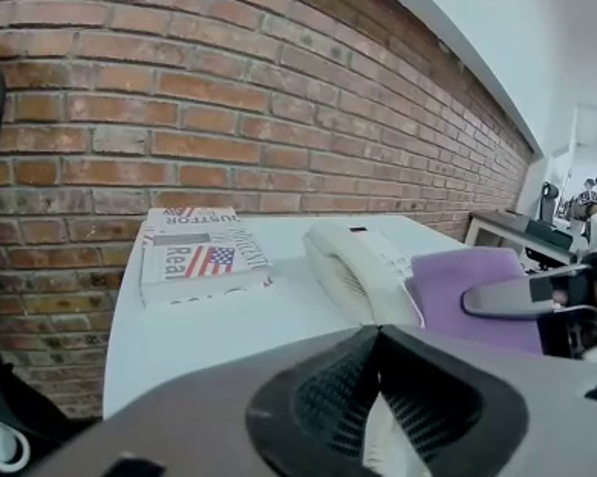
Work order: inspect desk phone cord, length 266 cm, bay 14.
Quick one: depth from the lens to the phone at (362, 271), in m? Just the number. 0.265
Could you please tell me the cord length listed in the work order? The listed cord length is 266 cm.
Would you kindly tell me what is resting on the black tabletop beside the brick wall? The tabletop is actually white, and a phone and a newspaper-print item are resting on it.
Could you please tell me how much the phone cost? Sorry, I can't tell.
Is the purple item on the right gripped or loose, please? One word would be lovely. Gripped
